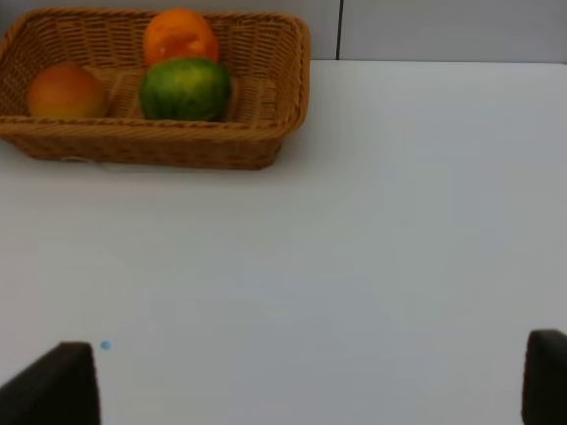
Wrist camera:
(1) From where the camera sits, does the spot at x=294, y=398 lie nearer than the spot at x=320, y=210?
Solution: Yes
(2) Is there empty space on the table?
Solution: Yes, most of the table is empty.
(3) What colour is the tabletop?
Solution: White
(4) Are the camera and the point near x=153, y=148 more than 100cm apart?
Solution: No
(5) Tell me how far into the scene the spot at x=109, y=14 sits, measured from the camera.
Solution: Depth: 60.1cm.
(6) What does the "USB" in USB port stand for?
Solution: Universal Serial Bus
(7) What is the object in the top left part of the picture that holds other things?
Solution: A woven basket
